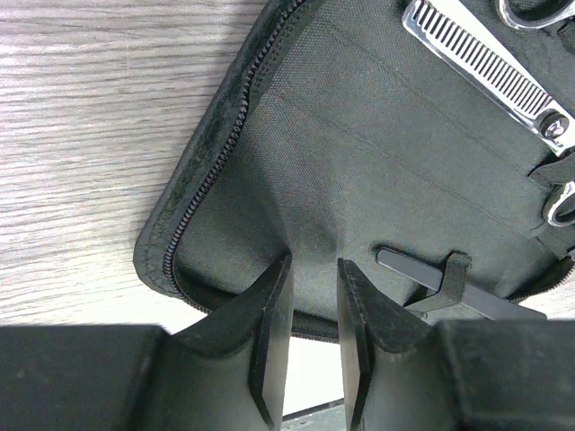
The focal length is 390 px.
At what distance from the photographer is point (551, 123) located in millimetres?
127

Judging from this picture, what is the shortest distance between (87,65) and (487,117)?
0.12m

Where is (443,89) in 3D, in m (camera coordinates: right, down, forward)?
(0.049, -0.039, 0.117)

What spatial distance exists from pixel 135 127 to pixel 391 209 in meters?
0.09

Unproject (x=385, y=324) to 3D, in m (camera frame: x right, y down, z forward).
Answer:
(0.020, 0.022, 0.078)

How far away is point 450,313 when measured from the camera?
0.19 metres

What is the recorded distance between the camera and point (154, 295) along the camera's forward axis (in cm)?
15.0

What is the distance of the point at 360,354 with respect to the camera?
6.1 cm

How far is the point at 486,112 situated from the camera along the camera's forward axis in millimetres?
126

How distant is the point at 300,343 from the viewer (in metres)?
0.20

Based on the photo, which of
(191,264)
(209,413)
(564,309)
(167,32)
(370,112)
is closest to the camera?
(209,413)

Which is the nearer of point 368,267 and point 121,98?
point 121,98

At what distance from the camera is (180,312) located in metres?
0.16

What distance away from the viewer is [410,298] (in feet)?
0.60

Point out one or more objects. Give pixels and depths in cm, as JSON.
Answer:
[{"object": "toothed scissors", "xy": [488, 70], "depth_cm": 11.0}, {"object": "black clip", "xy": [464, 293], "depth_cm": 17.5}]

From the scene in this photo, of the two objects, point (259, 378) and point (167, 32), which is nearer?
point (259, 378)

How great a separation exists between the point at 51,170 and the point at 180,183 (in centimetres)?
3.3

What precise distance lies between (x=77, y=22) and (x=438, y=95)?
0.324 feet
